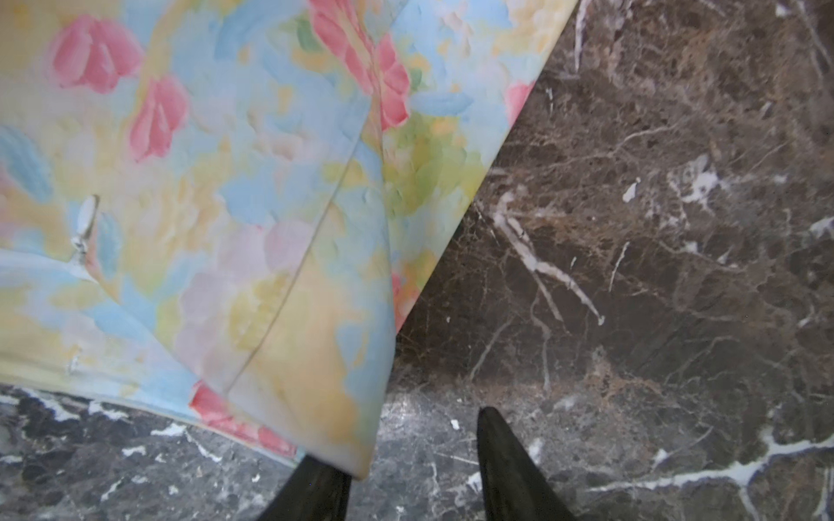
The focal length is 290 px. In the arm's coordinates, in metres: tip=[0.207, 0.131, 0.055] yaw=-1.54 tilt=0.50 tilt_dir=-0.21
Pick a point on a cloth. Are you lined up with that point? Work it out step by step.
Cloth: at (204, 102)
Going straight down, the gripper lands at: (404, 372)
Gap right in the picture ≈ -0.072 m
Gap up in the picture ≈ 0.099 m
Picture right, in the arm's axes = (cos(yaw), sin(yaw)) = (cos(-1.54), sin(-1.54)) = (0.031, -1.000)
Picture up, in the arm's axes = (-sin(yaw), cos(yaw)) = (1.000, 0.031)
Move = gap right * picture right + gap up * picture up = -0.072 * (0.031, -1.000) + 0.099 * (1.000, 0.031) = (0.097, 0.075) m
Goal = tip + move = (0.207, 0.131) + (0.097, 0.075) = (0.304, 0.206) m
Length of the move = sqrt(0.097^2 + 0.075^2) = 0.123 m
Lined up (within 0.02 m)? 0.123 >= 0.02, so no
